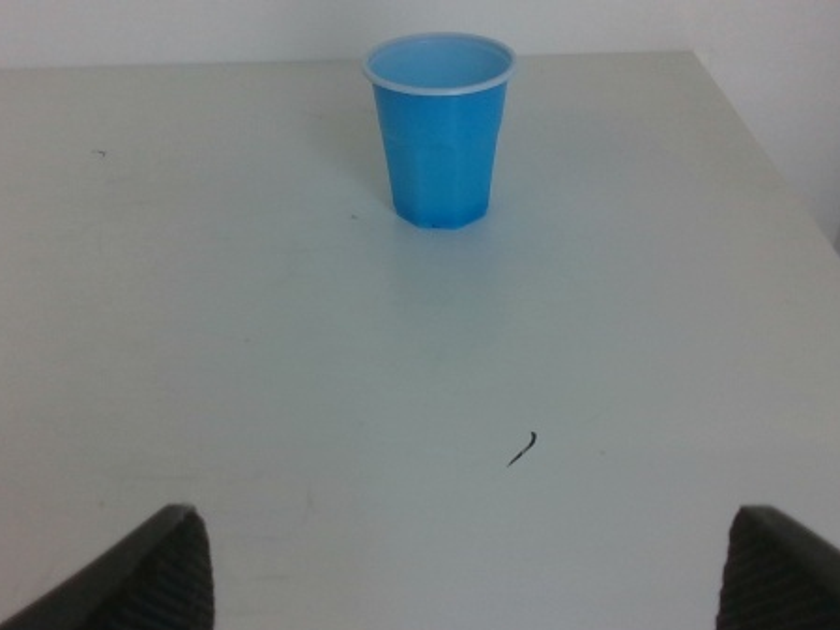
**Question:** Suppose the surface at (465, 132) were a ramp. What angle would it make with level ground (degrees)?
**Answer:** 77

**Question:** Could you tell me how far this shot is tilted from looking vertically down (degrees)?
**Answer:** 53

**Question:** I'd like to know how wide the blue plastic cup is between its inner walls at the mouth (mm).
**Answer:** 63

